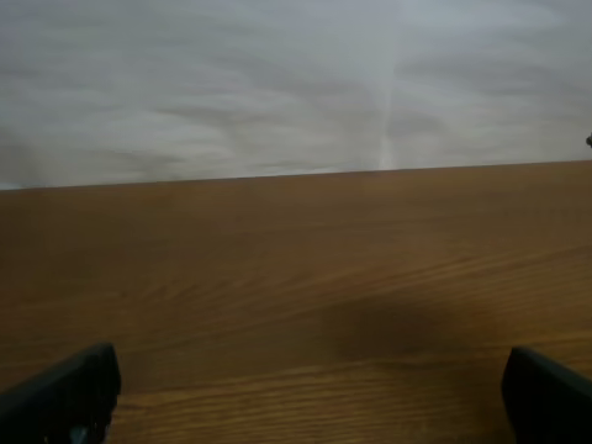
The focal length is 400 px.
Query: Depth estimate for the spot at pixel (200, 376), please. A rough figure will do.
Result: Approx. 12 inches.
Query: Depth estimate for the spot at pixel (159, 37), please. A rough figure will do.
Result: Approx. 21 inches.
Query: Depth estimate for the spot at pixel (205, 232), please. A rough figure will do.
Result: Approx. 19 inches.
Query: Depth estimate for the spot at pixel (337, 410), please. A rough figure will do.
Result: Approx. 11 inches.
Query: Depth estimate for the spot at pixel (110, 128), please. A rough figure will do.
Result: Approx. 23 inches.
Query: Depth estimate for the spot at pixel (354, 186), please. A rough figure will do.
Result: Approx. 24 inches.
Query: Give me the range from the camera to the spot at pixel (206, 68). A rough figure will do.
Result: Approx. 22 inches.
